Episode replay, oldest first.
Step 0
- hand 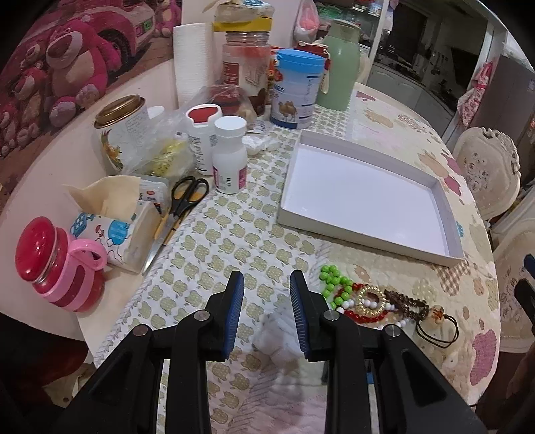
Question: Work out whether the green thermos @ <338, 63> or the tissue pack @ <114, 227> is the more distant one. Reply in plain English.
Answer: As for the green thermos @ <338, 63> and the tissue pack @ <114, 227>, the farther away is the green thermos.

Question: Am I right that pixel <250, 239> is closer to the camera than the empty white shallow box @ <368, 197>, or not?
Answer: Yes.

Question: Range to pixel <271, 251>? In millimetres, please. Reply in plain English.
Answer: The camera sees pixel <271, 251> at a depth of 254 millimetres.

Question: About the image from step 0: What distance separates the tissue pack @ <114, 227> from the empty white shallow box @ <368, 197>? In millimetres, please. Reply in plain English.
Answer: distance from the tissue pack @ <114, 227> to the empty white shallow box @ <368, 197> is roughly 383 millimetres

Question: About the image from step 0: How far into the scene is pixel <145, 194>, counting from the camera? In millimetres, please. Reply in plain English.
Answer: The camera's distance to pixel <145, 194> comes out to 245 millimetres.

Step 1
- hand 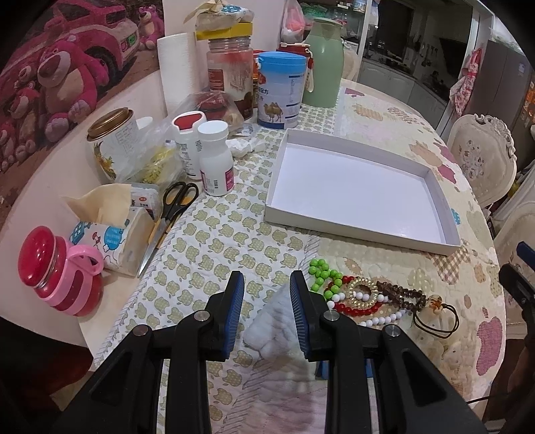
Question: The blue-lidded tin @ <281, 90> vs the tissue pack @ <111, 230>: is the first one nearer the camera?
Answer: No.

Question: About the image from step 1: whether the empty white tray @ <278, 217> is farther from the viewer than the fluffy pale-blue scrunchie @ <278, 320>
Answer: Yes.

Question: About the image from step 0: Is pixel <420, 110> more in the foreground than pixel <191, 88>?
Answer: No.

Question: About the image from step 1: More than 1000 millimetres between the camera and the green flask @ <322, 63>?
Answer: No.

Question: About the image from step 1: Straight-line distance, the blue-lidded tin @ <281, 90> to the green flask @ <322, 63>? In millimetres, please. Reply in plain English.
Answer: Straight-line distance, the blue-lidded tin @ <281, 90> to the green flask @ <322, 63>: 213 millimetres.

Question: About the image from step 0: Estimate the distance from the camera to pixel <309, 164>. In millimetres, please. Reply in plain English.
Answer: The camera sees pixel <309, 164> at a depth of 354 millimetres.

